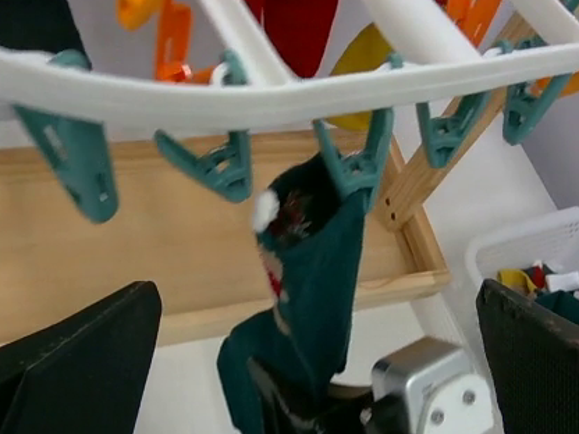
Input: Ignoring left-right and up-down, how far ahead of the fingers along the gripper's axis is the teal clip at (x=351, y=162) in m? Just the number.
Output: 0.090
Input: Lateral offset direction of the teal clip at (x=351, y=162) relative to the TCP: left or right?
Output: right
Input: How far forward is the dark teal sock at (x=309, y=252), measured from the fingertips along where the gripper points in m? Just the number.
Output: 0.063
